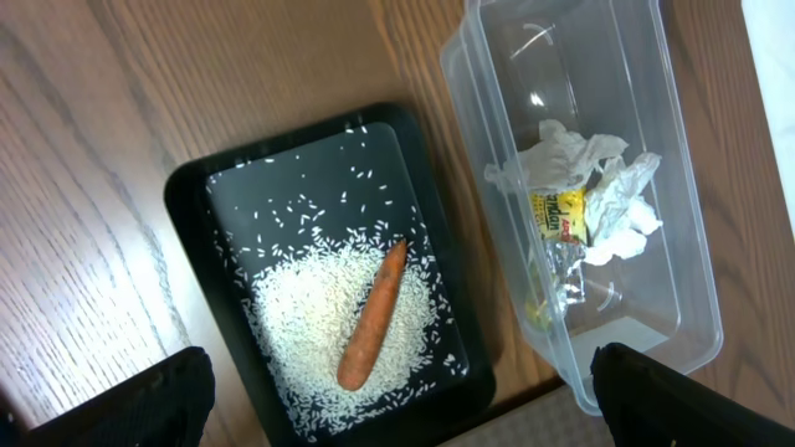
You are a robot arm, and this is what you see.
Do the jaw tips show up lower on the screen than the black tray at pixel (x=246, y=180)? yes
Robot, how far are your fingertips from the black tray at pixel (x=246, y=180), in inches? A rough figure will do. 10 inches
